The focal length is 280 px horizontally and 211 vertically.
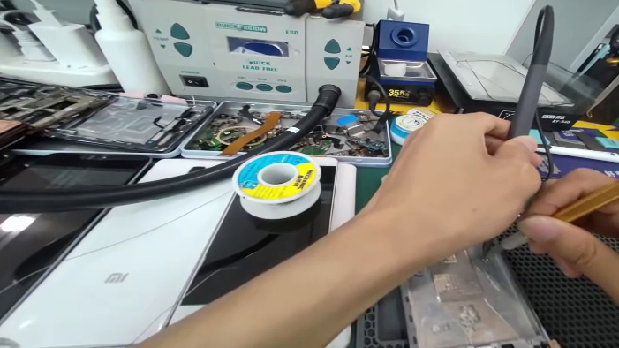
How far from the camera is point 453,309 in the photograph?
0.173m

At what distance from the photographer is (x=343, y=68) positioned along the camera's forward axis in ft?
0.851

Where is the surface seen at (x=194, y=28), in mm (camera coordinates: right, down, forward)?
(-100, -169, 253)

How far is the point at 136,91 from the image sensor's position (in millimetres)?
325

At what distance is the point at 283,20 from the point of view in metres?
0.228

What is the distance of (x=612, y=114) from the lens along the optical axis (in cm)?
29.2

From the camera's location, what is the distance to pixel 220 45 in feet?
0.851

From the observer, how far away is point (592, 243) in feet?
0.374

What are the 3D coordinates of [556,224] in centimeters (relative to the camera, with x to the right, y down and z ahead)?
(11.9, 3.5, 12.3)

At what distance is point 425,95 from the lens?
31.1cm

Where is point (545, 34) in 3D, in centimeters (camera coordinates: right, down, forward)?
(15.5, -12.0, 13.5)

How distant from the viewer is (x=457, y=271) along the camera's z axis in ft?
0.610
